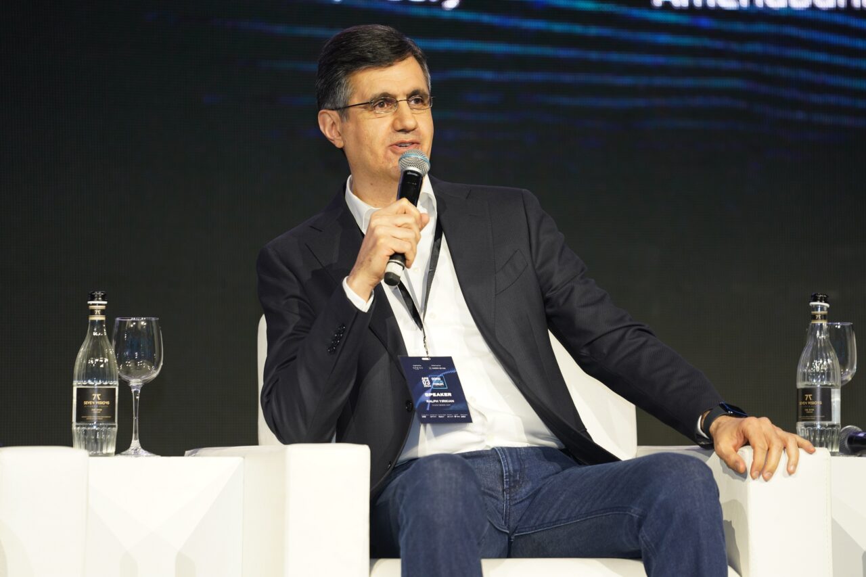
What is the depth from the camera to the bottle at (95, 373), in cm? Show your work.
Edge pixels: (97, 290), (93, 455)
Real size across the view ≈ 26.7 cm
Size in the image = sqrt((97 - 93)^2 + (455 - 290)^2) = 165 px
Focal length ≈ 4800 px
Depth = focal length * real size / size in the image = 4800 * 26.7 / 165 = 776.7 cm
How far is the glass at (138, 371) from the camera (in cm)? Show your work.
Edge pixels: (137, 317), (137, 456)
Real size across the view ≈ 22.6 cm
Size in the image = 456 - 317 = 139 px
Depth = focal length * real size / size in the image = 4800 * 22.6 / 139 = 780.4 cm
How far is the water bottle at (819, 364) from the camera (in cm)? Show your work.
Edge pixels: (819, 293), (818, 447)
Real size across the view ≈ 25.3 cm
Size in the image = sqrt((819 - 818)^2 + (447 - 293)^2) = 154 px
Depth = focal length * real size / size in the image = 4800 * 25.3 / 154 = 788.6 cm
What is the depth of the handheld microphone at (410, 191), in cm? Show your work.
Edge pixels: (414, 149), (396, 286)
Real size across the view ≈ 22.2 cm
Size in the image = sqrt((414 - 396)^2 + (286 - 149)^2) = 138 px
Depth = focal length * real size / size in the image = 4800 * 22.2 / 138 = 772.2 cm
